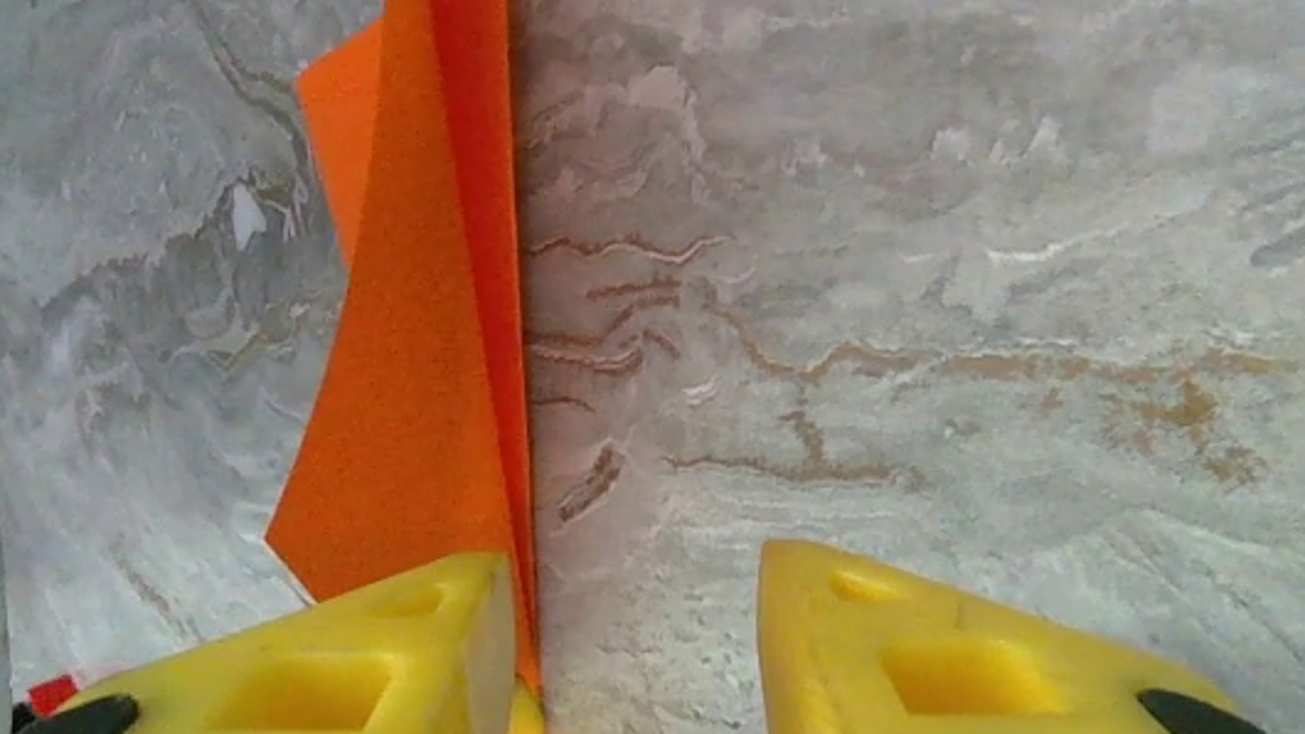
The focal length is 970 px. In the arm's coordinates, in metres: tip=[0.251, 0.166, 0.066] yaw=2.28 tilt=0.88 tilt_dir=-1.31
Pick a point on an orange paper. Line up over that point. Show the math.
Orange paper: pixel (412, 464)
Going straight down, the gripper lands at: (922, 463)
Error right in the picture ≈ -0.082 m
Error up in the picture ≈ -0.013 m
Picture right, in the arm's axes = (cos(yaw), sin(yaw)) = (cos(2.28), sin(2.28)) = (-0.651, 0.759)
Picture up, in the arm's axes = (-sin(yaw), cos(yaw)) = (-0.759, -0.651)
Move = error right × picture right + error up × picture up = -0.082 × (-0.651, 0.759) + (-0.013) × (-0.759, -0.651) = (0.063, -0.054) m
Goal = tip + move = (0.251, 0.166) + (0.063, -0.054) = (0.314, 0.112) m
Distance to move = √(0.063² + (-0.054)²) = 0.083 m
Lined up before moving (within 0.02 m)? 0.083 ≥ 0.02, so no
